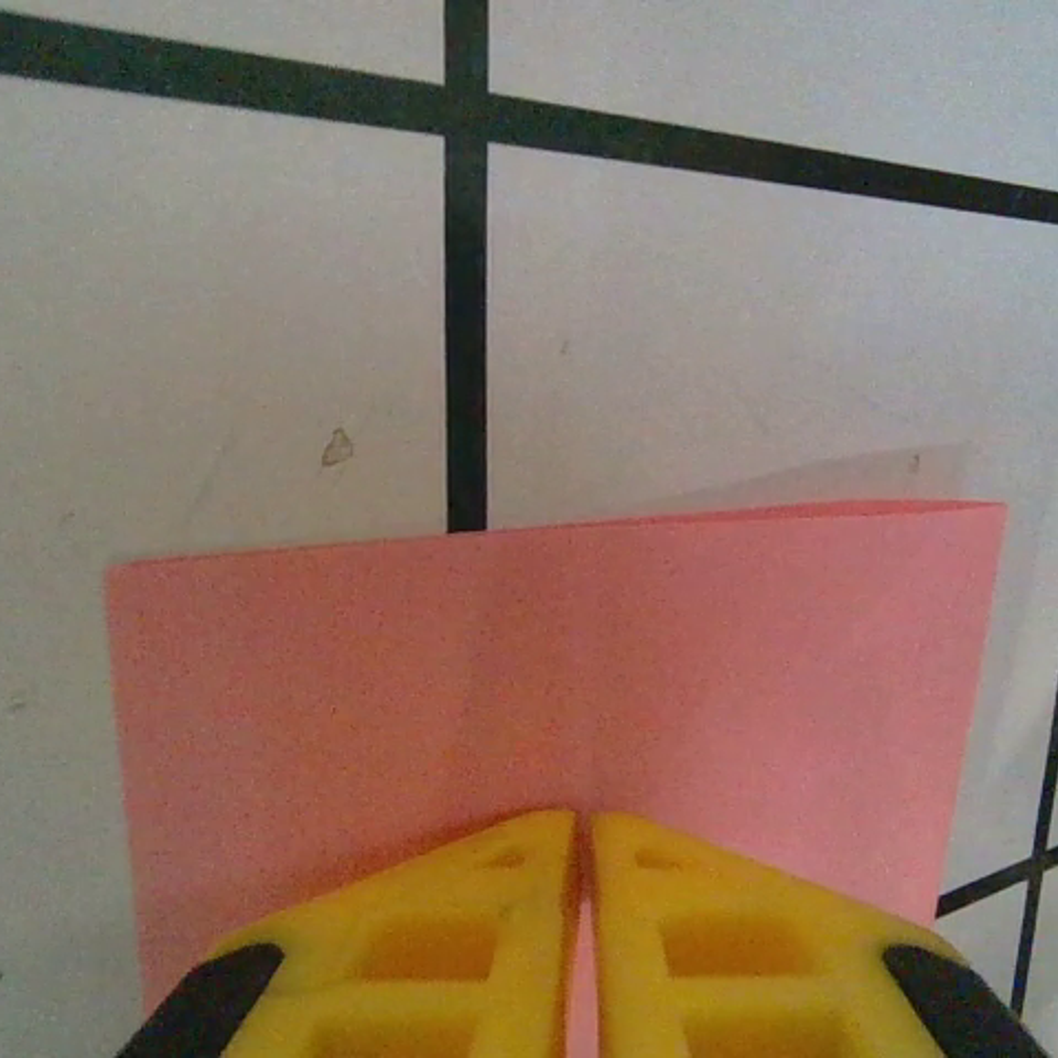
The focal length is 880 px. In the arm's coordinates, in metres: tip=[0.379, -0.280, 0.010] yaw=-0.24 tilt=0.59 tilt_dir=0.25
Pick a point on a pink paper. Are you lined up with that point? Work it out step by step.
Pink paper: pixel (741, 677)
Going straight down, the gripper lands at: (575, 850)
Error right in the image ≈ 0.019 m
Error up in the image ≈ 0.017 m
Image right, in the arm's axes = (cos(yaw), sin(yaw)) = (cos(-0.24), sin(-0.24)) = (0.971, -0.238)
Image up, in the arm's axes = (-sin(yaw), cos(yaw)) = (0.238, 0.971)
Move = error right × image right + error up × image up = 0.019 × (0.971, -0.238) + 0.017 × (0.238, 0.971) = (0.022, 0.012) m
Goal = tip + move = (0.379, -0.280) + (0.022, 0.012) = (0.401, -0.268) m
Length of the move = √(0.022² + 0.012²) = 0.025 m
Lined up (within 0.02 m)? 0.025 ≥ 0.02, so no
